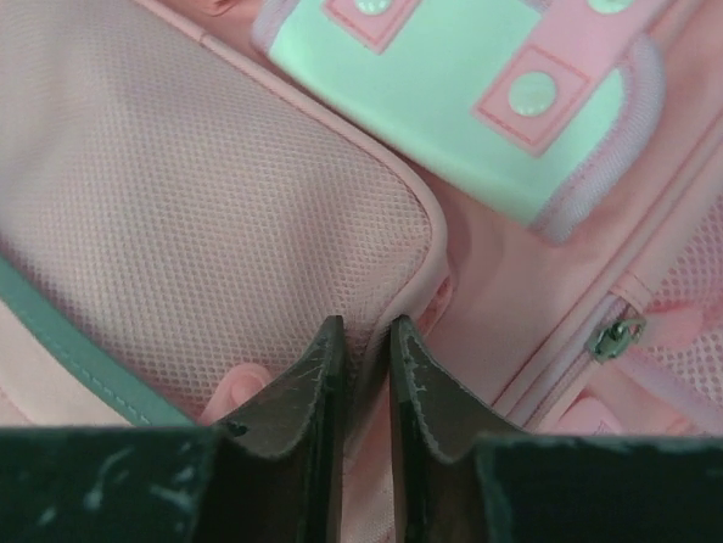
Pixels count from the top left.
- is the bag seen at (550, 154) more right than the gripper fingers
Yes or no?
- yes
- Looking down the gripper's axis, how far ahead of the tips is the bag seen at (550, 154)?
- 1.7 cm
